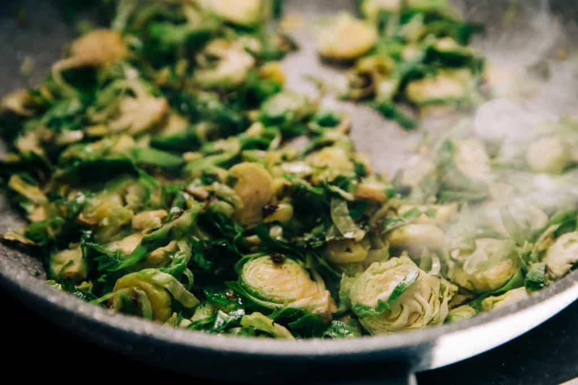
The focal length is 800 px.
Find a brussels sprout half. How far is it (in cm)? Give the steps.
Pixel: (399, 297)
Edges: (350, 297), (450, 297)
Apparent size = 450 - 350 = 100 px
True size ~ 3.2 cm
Distance = focal length * true size / apparent size = 800 * 3.2 / 100 = 25.6 cm
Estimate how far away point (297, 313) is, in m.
0.255
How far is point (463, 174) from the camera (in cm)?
30.2
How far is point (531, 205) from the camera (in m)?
0.289
